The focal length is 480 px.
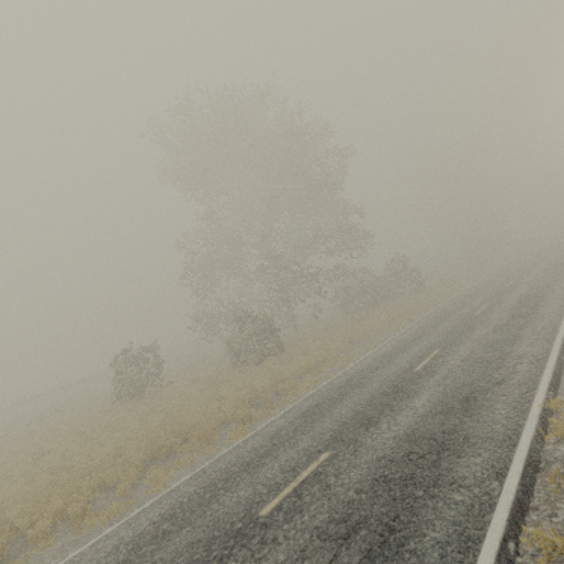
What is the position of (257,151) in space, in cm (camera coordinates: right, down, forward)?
(-155, -895, 3344)

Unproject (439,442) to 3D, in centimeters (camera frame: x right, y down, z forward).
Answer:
(282, 284, 844)

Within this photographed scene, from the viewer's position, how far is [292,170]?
31.5 m

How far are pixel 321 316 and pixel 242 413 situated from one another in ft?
96.3

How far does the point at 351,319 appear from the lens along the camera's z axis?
30.9 metres

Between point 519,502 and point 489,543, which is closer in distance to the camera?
point 489,543

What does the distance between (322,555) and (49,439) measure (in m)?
19.6

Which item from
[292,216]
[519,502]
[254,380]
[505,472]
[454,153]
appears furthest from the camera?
[454,153]

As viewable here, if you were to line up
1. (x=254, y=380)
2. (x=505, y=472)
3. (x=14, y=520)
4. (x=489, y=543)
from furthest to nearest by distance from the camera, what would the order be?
(x=254, y=380), (x=14, y=520), (x=505, y=472), (x=489, y=543)

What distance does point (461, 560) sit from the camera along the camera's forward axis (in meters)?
5.28

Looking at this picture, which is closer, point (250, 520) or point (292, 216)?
point (250, 520)

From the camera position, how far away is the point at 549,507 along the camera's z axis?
5.95 m

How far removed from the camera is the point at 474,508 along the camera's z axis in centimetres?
617

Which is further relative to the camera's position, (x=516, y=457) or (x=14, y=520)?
(x=14, y=520)

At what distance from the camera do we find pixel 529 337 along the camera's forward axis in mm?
13673

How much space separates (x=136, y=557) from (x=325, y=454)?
3.72 m
